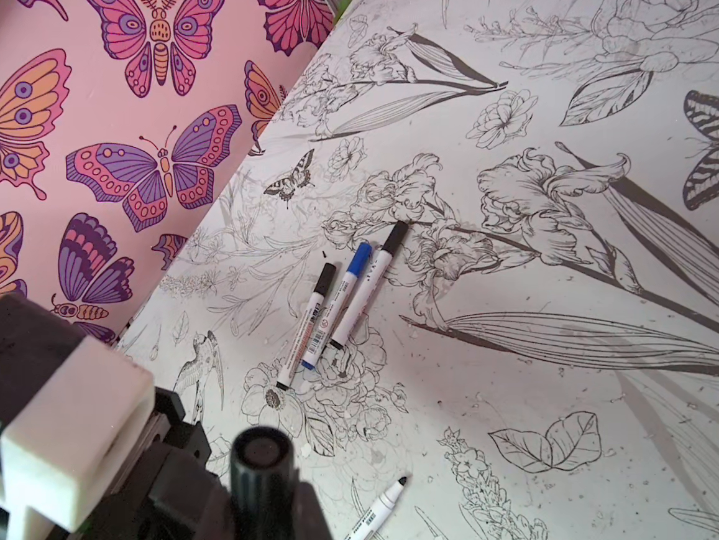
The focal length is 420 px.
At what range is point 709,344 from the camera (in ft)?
1.037

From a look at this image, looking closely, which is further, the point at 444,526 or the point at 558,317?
the point at 558,317

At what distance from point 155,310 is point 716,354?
1.987ft

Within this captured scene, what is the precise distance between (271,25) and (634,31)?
1.618ft

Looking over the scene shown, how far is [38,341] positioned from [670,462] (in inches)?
13.39

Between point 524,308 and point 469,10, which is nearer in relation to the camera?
point 524,308

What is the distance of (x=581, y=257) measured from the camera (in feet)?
1.212

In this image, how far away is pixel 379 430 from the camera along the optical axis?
376 millimetres

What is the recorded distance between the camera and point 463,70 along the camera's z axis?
51.4 centimetres

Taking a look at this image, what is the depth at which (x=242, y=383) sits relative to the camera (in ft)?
1.534

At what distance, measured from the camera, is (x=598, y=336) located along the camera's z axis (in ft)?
1.121

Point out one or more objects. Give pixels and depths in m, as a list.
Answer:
- black pen cap [258,489]: 0.076 m

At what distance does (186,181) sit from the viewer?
0.681 m

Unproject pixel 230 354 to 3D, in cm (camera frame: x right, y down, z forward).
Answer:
(-16.0, 9.7, 49.4)

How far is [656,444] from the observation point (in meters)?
0.303

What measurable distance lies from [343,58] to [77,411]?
0.646 metres

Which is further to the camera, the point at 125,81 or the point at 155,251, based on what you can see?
the point at 155,251

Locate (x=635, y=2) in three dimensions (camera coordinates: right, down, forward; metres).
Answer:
(0.236, -0.225, 0.449)
